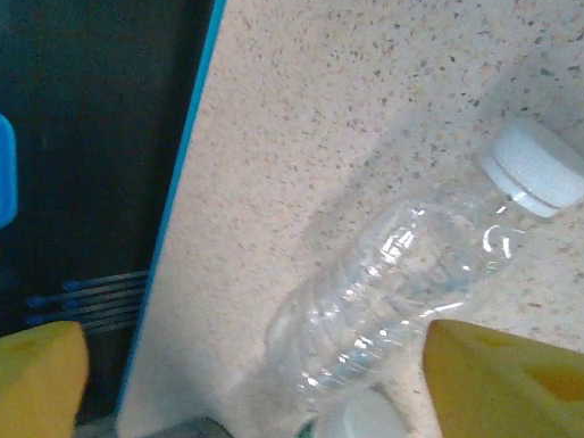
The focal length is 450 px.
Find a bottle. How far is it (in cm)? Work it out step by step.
Pixel: (408, 271)
Endpoints: (379, 215), (459, 306)
Size in pixels = sqrt((459 - 379)^2 + (306 - 215)^2) = 121 px
Real size: about 5.6 cm
Distance from the camera = focal length * real size / size in pixels = 450 * 5.6 / 121 = 20.8 cm
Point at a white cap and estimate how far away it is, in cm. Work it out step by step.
Pixel: (530, 163)
Endpoints: (499, 135), (574, 202)
Size in pixels = sqrt((574 - 499)^2 + (202 - 135)^2) = 101 px
Real size: about 3.2 cm
Distance from the camera = focal length * real size / size in pixels = 450 * 3.2 / 101 = 14.3 cm
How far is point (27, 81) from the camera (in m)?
0.34
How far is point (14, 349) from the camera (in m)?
0.08
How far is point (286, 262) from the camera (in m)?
0.30
